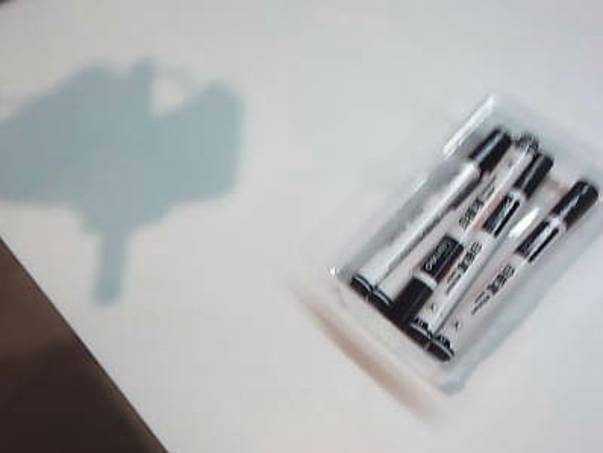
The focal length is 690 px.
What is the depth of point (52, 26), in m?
0.622
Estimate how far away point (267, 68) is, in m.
0.542
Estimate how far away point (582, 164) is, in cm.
44.7
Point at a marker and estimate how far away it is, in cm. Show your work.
Location: (478, 306)
Edges: (435, 354), (590, 184)
Size in the image = √((590 - 435)² + (354 - 184)²) = 230 px
Real size ≈ 14.4 cm
Depth = focal length · real size / size in the image = 690 · 14.4 / 230 = 43.2 cm
